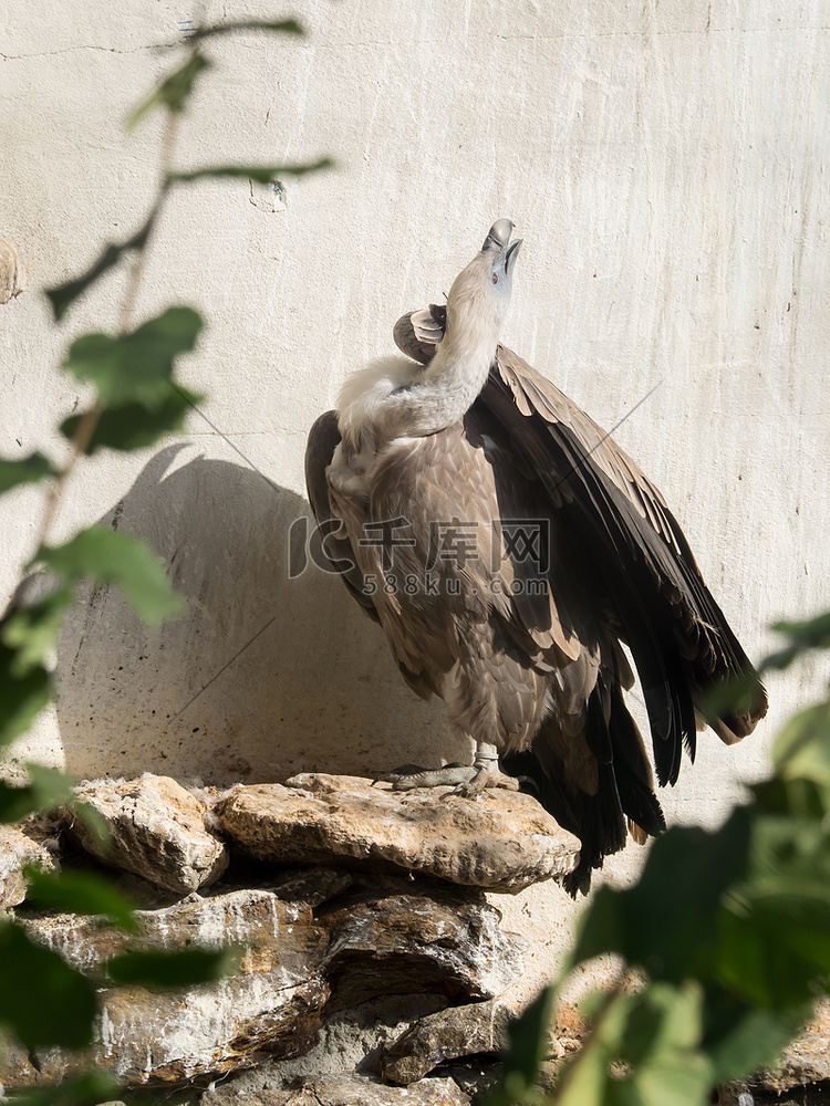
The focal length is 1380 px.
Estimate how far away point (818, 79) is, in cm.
230.8
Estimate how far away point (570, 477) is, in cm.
179.8
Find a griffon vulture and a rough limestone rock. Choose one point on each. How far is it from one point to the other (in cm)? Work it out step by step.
Griffon vulture: pixel (521, 567), depth ≈ 184.0 cm
Rough limestone rock: pixel (402, 831), depth ≈ 174.9 cm
Gap across the image ≈ 36.8 cm
Depth gap = 184.0 - 174.9 = 9.1 cm
Total distance = √(gap across the image² + depth gap²) = √(36.8² + 9.1²) = 37.9 cm
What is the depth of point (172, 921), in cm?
171.8
